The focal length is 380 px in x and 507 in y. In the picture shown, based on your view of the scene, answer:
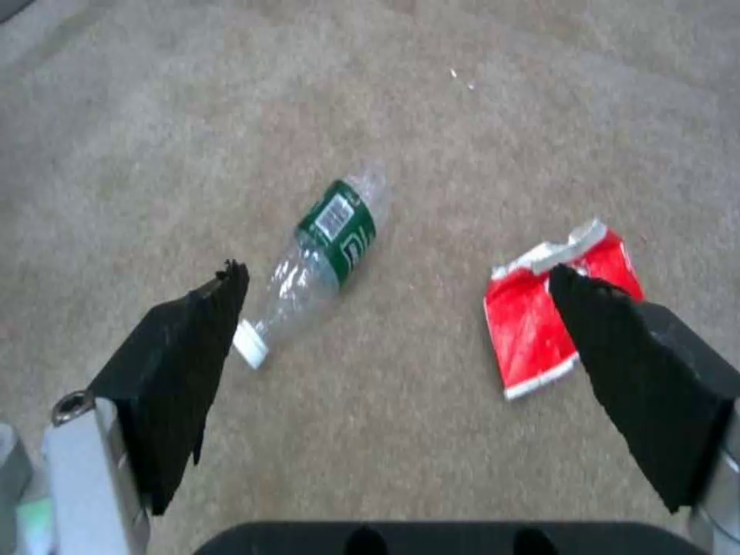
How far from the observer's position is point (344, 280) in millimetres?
345

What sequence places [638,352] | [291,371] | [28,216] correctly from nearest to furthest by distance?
[638,352] → [291,371] → [28,216]

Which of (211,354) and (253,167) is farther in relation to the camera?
(253,167)

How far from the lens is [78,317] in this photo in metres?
0.360

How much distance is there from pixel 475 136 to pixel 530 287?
19.4cm

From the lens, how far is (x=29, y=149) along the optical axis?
45.4cm

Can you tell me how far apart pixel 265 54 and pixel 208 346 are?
0.513 meters

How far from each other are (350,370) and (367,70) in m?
0.331

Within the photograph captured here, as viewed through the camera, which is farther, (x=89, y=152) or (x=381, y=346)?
(x=89, y=152)

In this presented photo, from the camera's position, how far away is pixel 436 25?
0.564 m

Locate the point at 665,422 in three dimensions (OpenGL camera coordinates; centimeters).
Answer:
(6.4, -2.4, -8.1)

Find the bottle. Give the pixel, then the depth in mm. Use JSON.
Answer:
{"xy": [320, 266], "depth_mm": 326}

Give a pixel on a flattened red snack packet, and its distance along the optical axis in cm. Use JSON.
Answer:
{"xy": [539, 323], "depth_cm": 32.6}

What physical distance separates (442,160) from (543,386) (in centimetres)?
22.1

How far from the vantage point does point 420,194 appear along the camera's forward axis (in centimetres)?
42.5

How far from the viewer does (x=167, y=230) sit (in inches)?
15.86

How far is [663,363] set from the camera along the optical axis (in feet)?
0.265

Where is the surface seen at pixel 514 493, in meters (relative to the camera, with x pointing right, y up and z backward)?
(0.113, -0.129, -0.295)

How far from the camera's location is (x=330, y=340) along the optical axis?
35.1cm
